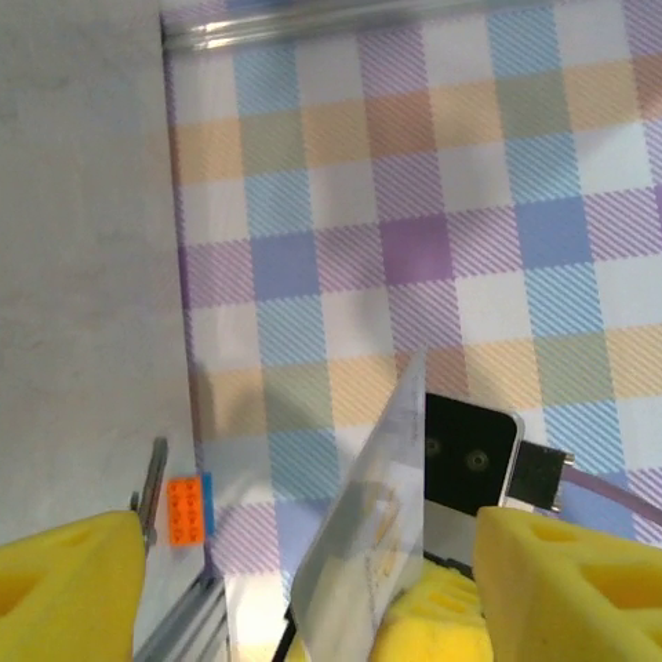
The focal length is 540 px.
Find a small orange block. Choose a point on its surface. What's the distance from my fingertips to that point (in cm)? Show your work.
Where the fingertips would meet: at (307, 537), depth ≈ 9.3 cm
Small orange block: at (182, 490), depth ≈ 53.5 cm
Ahead = object depth − fingertip depth = 53.5 − 9.3 = 44.2 cm
Right of the fingertips ≈ -11.9 cm
Down from the fingertips ≈ 12.1 cm
Distance = √(ahead² + right² + down²) = √(44.2² + (-11.9)² + 12.1²) = 47.3 cm
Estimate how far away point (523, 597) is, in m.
0.074
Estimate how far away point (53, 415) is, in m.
0.351
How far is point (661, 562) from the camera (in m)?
0.069
